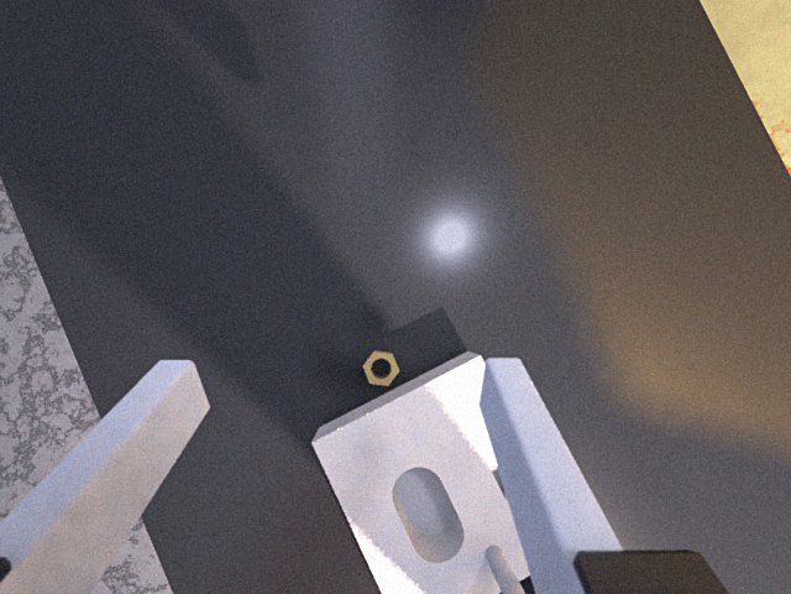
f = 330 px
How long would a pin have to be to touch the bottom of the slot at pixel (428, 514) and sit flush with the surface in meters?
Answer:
0.03
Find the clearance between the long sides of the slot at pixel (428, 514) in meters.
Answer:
0.04
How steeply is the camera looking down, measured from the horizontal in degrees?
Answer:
84
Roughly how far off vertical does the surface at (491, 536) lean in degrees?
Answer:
90
